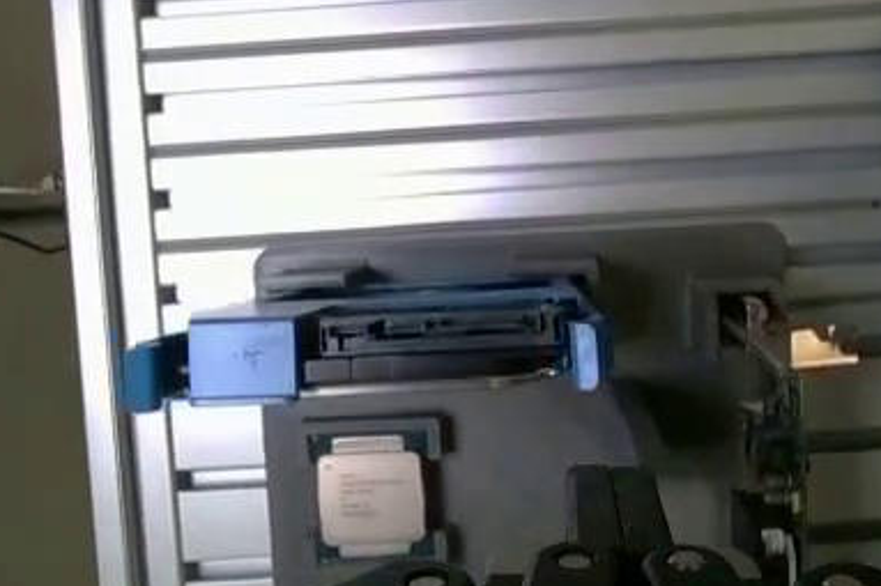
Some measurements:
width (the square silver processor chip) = 4.2 cm
